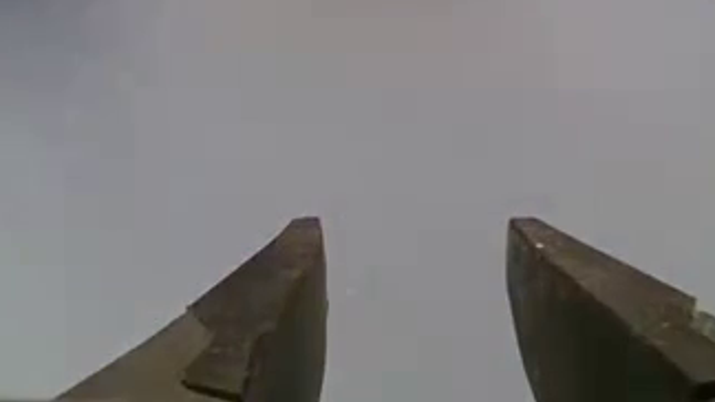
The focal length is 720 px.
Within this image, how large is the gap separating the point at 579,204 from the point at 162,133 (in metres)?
0.165

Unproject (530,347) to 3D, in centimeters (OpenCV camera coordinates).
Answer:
(2.3, 1.9, 9.7)

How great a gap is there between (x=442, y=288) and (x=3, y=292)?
0.502ft

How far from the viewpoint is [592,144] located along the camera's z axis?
273 millimetres

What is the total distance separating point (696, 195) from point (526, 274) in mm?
189

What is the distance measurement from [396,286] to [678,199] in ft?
0.348

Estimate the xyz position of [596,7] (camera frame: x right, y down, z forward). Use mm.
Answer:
(108, -88, 318)

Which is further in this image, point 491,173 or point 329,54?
point 329,54

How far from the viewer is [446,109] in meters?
0.288

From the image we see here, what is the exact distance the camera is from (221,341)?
0.070 metres

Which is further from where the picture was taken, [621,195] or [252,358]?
[621,195]

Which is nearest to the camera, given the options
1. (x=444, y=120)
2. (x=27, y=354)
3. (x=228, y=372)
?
(x=228, y=372)

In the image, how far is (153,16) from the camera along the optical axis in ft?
1.099

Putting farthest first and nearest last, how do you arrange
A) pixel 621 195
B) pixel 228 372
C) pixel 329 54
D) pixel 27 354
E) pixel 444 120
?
1. pixel 329 54
2. pixel 444 120
3. pixel 621 195
4. pixel 27 354
5. pixel 228 372

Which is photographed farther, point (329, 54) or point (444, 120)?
point (329, 54)

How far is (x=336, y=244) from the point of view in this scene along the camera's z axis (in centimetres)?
25.5

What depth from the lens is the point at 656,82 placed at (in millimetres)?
289

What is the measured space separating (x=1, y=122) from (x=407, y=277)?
0.614ft

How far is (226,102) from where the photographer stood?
0.299 metres

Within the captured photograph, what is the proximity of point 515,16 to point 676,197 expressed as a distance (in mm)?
111

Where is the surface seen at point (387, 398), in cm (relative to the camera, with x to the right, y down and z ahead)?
(0.9, 5.9, 22.2)

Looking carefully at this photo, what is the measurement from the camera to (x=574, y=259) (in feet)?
0.294

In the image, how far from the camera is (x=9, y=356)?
0.780ft
